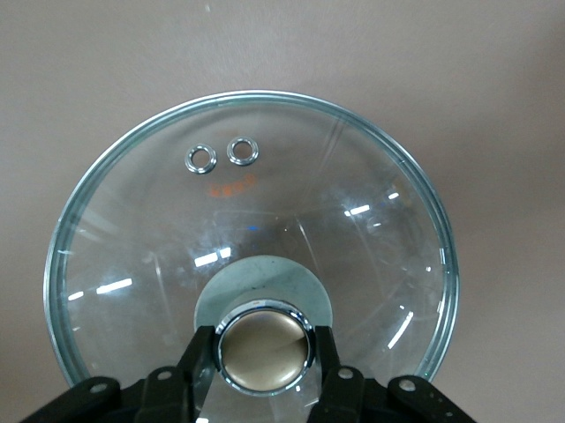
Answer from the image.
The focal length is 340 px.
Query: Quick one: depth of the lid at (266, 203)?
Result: Roughly 9.2 in from the viewpoint.
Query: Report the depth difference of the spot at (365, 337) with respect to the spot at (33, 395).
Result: Roughly -2.2 in.
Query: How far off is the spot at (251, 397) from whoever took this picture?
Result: Depth: 9.1 in.
